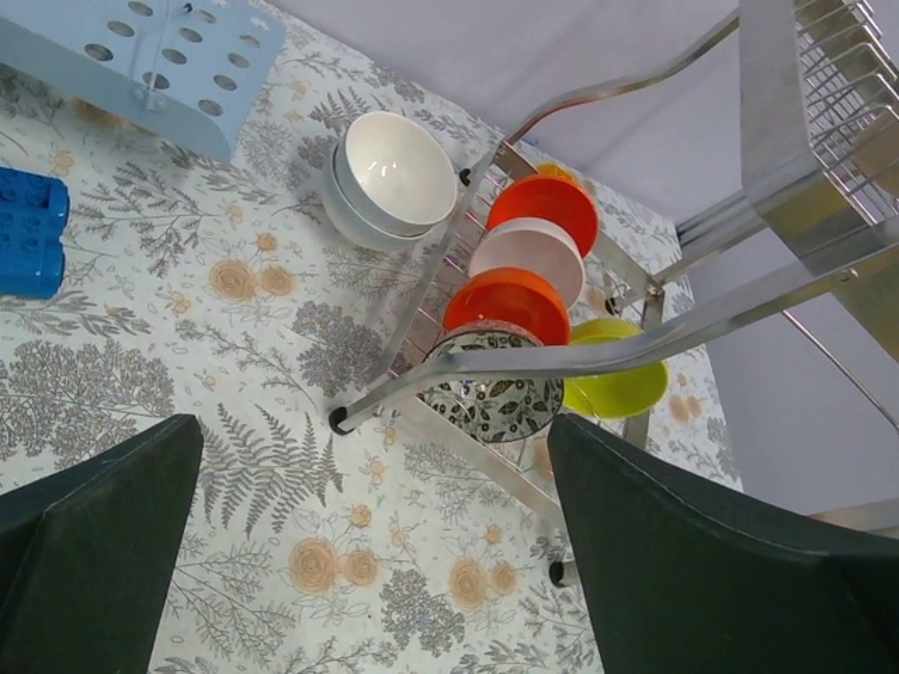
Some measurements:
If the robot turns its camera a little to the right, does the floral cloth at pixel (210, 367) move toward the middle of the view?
No

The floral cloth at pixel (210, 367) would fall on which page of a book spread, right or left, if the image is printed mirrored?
Right

